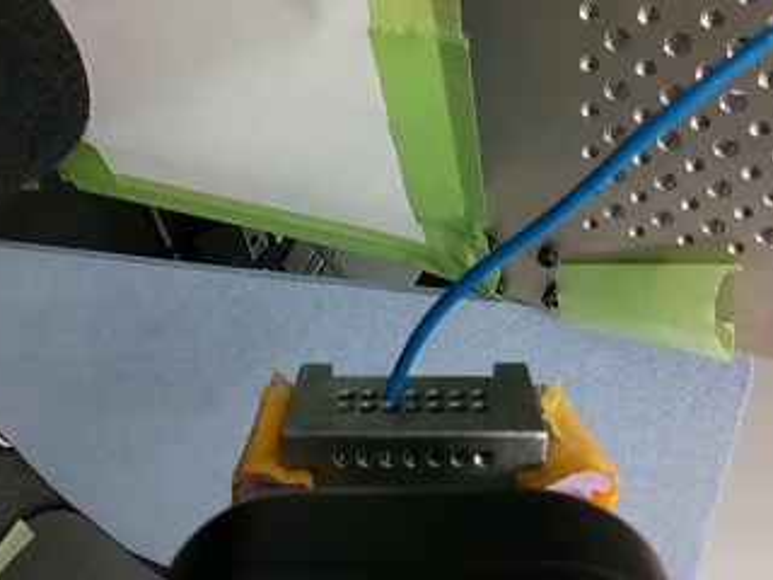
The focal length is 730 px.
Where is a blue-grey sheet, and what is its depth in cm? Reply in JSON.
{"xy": [109, 351], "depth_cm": 54.6}
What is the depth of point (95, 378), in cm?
58.0
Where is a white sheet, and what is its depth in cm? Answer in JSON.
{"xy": [237, 105], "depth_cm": 37.8}
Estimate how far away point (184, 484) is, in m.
0.674
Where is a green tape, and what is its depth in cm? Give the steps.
Position in the image: (643, 300)
Edge pixels: (558, 307), (720, 311)
Span in the image = sqrt((720 - 558)^2 + (311 - 307)^2) = 162 px
Real span: about 8.0 cm
Depth = focal length * real span / span in the image = 730 * 8.0 / 162 = 36.0 cm
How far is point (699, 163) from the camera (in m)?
0.282
